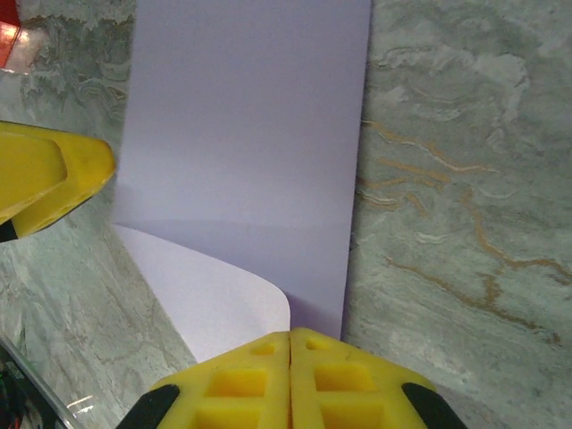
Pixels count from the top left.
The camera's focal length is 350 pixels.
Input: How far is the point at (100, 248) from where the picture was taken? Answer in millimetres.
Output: 241
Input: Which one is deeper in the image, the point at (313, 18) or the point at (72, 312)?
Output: point at (72, 312)
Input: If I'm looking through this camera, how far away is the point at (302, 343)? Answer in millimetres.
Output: 81
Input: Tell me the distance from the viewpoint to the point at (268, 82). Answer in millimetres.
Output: 135
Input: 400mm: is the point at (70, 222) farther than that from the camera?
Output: No
